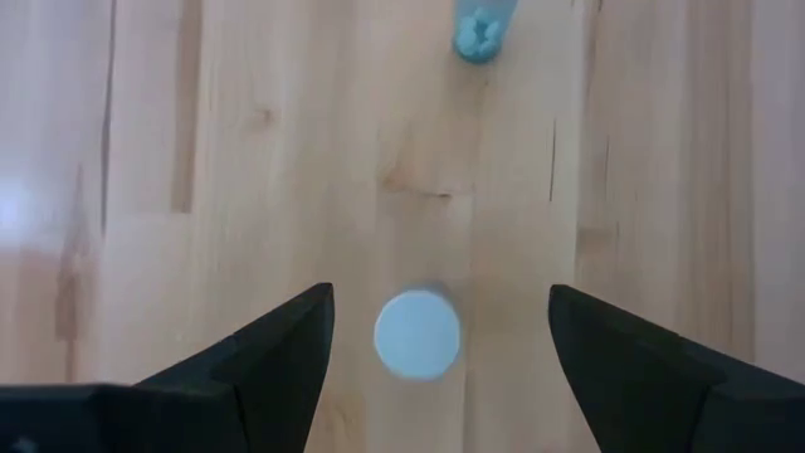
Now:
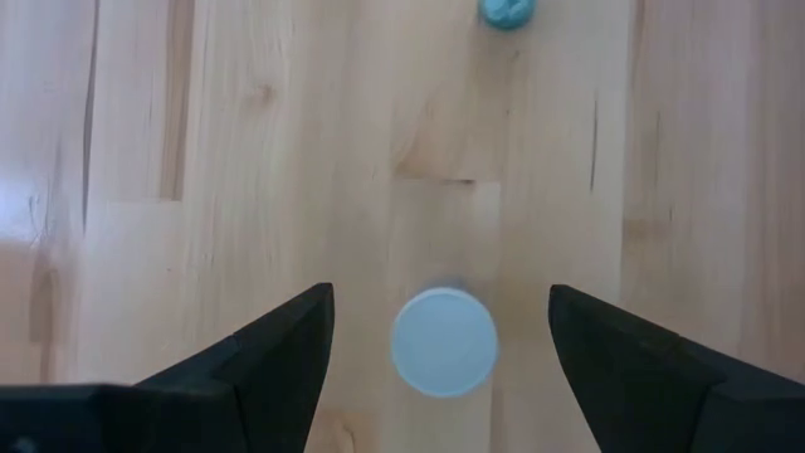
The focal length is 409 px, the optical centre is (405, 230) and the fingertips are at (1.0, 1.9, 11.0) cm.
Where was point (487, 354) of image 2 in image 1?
[452, 345]
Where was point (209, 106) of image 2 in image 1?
[215, 128]
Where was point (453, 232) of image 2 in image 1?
[431, 239]
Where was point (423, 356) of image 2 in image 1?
[400, 347]
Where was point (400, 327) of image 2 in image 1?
[381, 325]
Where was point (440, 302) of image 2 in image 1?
[413, 302]
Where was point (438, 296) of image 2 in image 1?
[412, 297]
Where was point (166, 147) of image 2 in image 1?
[177, 166]
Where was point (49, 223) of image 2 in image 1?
[72, 232]
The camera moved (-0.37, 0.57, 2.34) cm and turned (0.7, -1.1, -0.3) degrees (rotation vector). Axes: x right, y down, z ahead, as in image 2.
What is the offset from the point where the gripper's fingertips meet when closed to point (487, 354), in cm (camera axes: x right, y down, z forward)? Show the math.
Match in image 1: (452, 345)
Lens distortion: small
Without the rotation = (452, 345) rotated by (-0.7, 1.1, 0.3) degrees = (460, 351)
Parallax in x = 460 - 487 = -27 px
Pixels from centre = 460 - 405 = 55 px
Depth = (focal length * move right - pixels from centre * move ahead) / parallax = (409 * (-0.37) - 55 * 2.34) / (-27) = (-151.33 - 128.7) / (-27) = -280.03 / (-27) = 10.4 cm
Right of the camera = (x - centre x) * depth / focal length = (487 - 405) * 10.4 / 409 = 2.1 cm
Down from the camera = (y - centre y) * depth / focal length = (354 - 230) * 10.4 / 409 = 3.2 cm
Offset = (right, down, depth) - fingertips = (2.1, 3.2, 10.4) - (1.0, 1.9, 11.0) = (1.1, 1.3, -0.6) cm
Would the fingertips close on that exact spot? maybe
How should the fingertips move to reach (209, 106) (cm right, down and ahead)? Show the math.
Match in image 1: (215, 128)
Lens distortion: small
Without the rotation = (215, 128) rotated by (-0.7, 1.1, 0.3) degrees = (226, 133)
Parallax in y = 133 - 106 = 27 px
Pixels from centre = 133 - 230 = -97 px
Depth = (focal length * move down - pixels from centre * move ahead) / parallax = (409 * 0.57 - (-97) * 2.34) / 27 = (233.13 - (-226.98)) / 27 = 460.11 / 27 = 17.0 cm
Right of the camera ~ -8.3 cm
Down from the camera ~ -5.2 cm
Offset = (right, down, depth) - fingertips = (-8.3, -5.2, 17.0) - (1.0, 1.9, 11.0) = (-9.3, -7.1, 6.0) cm
Would the fingertips close on that exact spot? no
